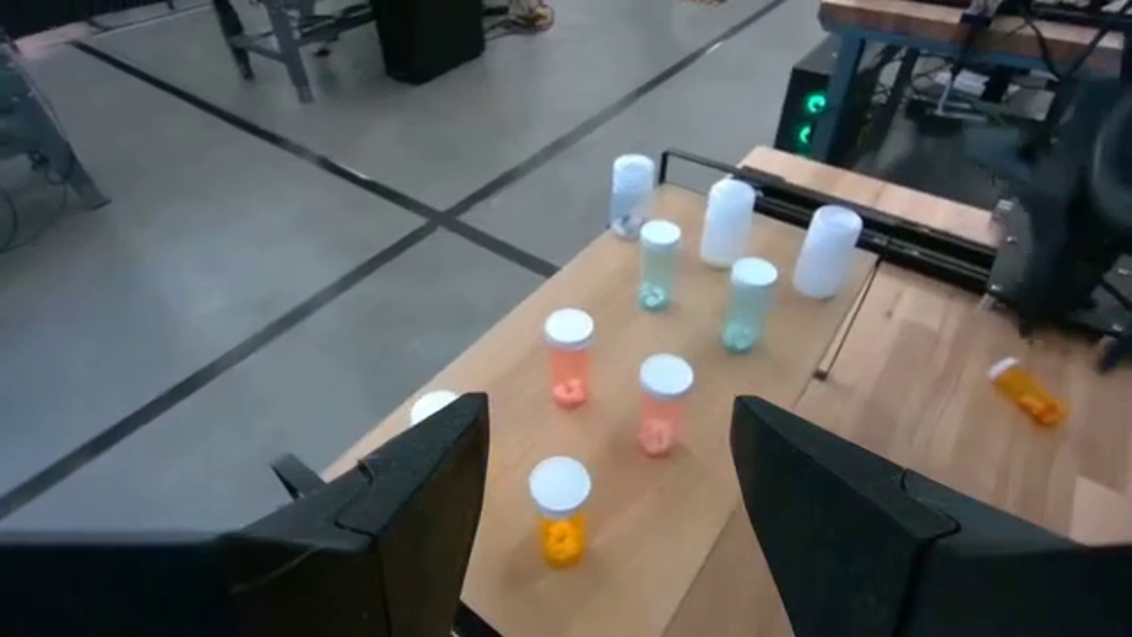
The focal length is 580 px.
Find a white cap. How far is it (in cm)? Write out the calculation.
Position in the image: (559, 483)
Edges: (534, 501), (585, 470)
Apparent span = √((585 - 534)² + (501 - 470)²) = 60 px
Actual span ≈ 2.6 cm
Distance = focal length · actual span / apparent span = 580 · 2.6 / 60 = 25.1 cm
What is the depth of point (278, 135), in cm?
286.4
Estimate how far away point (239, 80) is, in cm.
335.7
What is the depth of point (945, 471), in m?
0.479
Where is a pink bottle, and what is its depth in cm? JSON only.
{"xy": [568, 328], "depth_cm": 31.8}
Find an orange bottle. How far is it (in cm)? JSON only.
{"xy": [1009, 374], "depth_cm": 52.9}
